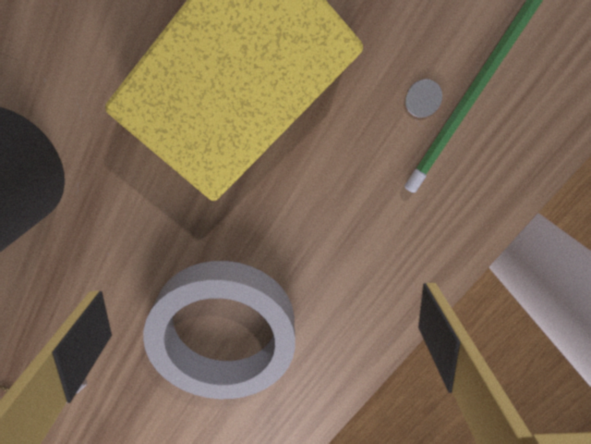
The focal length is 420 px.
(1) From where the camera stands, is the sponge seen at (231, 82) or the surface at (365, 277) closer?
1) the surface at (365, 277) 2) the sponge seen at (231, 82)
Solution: 2)
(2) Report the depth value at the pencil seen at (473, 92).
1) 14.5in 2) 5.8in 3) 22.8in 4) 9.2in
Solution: 4)
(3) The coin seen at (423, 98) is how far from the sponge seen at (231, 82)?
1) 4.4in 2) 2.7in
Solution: 1)
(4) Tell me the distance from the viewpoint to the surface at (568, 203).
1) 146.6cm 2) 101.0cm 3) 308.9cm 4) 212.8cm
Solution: 2)
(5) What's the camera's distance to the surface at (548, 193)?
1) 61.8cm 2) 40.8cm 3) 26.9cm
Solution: 3)
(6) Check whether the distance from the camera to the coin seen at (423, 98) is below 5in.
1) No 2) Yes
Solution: 1)
